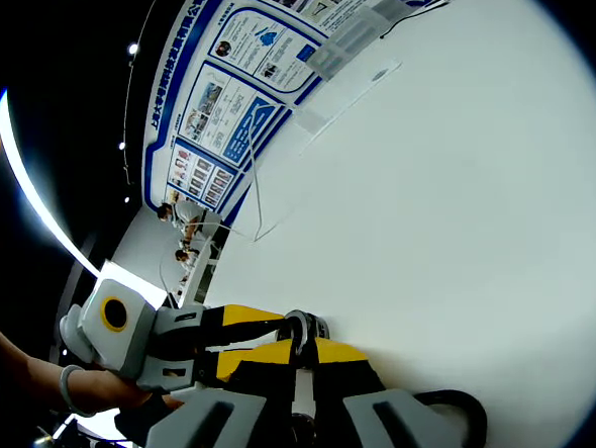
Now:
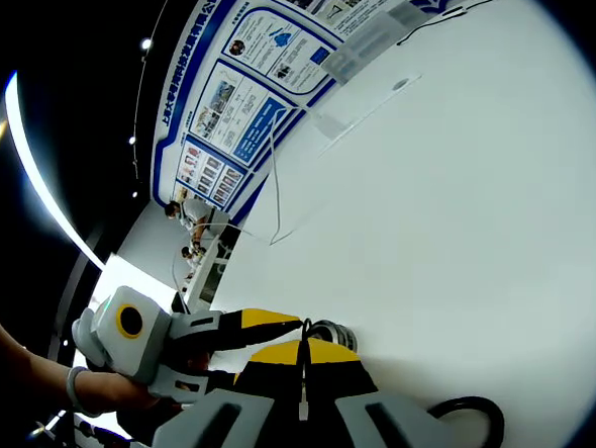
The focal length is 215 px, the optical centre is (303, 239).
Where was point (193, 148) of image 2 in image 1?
[183, 150]
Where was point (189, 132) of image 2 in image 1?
[178, 135]
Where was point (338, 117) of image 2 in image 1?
[319, 112]
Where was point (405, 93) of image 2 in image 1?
[385, 83]
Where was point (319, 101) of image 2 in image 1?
[306, 99]
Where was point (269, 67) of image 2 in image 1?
[255, 66]
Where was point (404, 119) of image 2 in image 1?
[380, 108]
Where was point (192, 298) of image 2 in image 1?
[187, 301]
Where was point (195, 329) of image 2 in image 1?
[179, 324]
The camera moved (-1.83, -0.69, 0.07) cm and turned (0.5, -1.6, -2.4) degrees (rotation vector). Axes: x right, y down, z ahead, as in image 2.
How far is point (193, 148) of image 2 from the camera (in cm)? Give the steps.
Match in image 1: (183, 150)
Lens distortion: too large to triangulate
Estimated depth ≈ 253.6 cm
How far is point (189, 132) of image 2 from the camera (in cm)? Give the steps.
Match in image 1: (178, 135)
Lens distortion: too large to triangulate
Estimated depth ≈ 231.8 cm
